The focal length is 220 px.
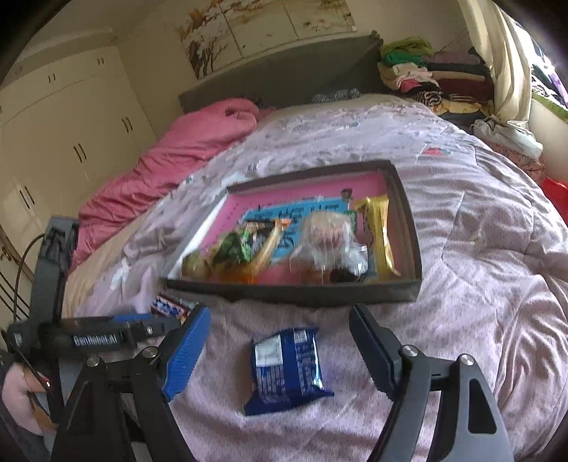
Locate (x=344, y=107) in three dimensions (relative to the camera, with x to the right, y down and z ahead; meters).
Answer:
(0.391, -0.881, 1.112)

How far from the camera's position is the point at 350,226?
0.17 m

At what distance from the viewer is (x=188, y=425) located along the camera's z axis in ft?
0.44

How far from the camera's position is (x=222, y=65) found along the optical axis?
1.67 m

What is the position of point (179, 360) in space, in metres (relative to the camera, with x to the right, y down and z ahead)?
(-0.041, 0.045, 0.073)

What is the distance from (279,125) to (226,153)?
0.29m

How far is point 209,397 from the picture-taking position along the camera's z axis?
0.508 feet

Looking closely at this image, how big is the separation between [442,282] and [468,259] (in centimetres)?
5.7

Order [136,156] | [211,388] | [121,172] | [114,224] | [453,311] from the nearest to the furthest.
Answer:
[453,311] → [211,388] → [114,224] → [121,172] → [136,156]

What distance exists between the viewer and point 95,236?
1.939 feet

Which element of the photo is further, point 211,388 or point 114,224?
point 114,224

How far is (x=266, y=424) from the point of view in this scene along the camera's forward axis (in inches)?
4.89

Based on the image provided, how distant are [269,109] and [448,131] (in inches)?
66.76

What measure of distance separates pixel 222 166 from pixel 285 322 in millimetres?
601

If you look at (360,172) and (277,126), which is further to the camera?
(277,126)

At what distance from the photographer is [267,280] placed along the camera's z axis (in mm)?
230

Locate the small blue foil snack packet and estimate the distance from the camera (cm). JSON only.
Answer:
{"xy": [286, 370], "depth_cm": 14.8}

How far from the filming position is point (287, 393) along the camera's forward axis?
13.3cm
